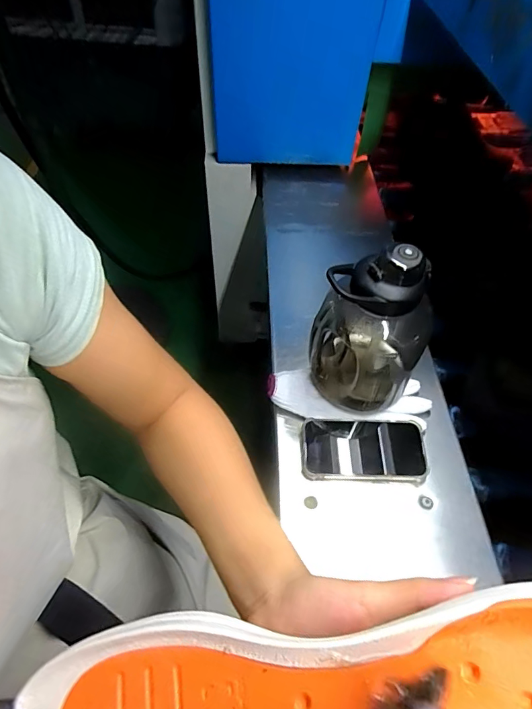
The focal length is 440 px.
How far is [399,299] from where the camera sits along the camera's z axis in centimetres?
41.0

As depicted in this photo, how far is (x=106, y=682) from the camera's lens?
23.2cm

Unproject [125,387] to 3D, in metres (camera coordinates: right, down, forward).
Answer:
(-0.096, 0.022, 0.299)

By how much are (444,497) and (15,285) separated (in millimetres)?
469

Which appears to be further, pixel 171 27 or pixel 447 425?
pixel 171 27

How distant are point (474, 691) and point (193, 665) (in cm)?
13.4

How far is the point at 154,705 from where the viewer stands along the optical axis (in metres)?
0.223

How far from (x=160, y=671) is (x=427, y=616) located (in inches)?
5.57

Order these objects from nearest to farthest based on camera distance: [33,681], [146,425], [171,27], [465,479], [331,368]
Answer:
[33,681] < [146,425] < [465,479] < [331,368] < [171,27]

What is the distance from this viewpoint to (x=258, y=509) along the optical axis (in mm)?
284

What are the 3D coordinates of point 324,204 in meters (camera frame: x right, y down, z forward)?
(0.099, -0.253, 0.734)

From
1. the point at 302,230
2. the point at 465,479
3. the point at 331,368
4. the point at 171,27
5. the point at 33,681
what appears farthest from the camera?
the point at 171,27

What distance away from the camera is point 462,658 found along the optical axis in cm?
19.1

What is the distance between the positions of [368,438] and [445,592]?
697 millimetres

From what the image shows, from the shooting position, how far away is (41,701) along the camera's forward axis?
0.233 meters

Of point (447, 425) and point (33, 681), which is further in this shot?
point (447, 425)

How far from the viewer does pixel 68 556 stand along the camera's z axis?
0.908 feet

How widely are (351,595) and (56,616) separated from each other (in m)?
0.214

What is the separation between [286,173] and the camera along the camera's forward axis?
749 millimetres

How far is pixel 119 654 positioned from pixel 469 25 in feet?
1.863

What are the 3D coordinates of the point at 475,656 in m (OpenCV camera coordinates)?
(0.091, 0.132, 0.190)

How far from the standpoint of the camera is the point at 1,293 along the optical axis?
192mm
